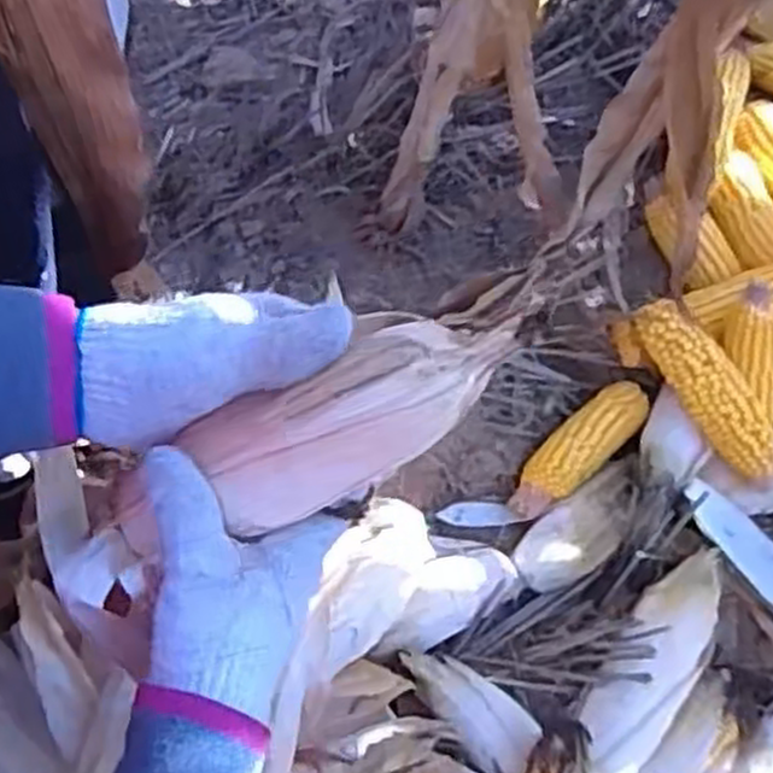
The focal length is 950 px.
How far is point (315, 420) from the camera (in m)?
0.38
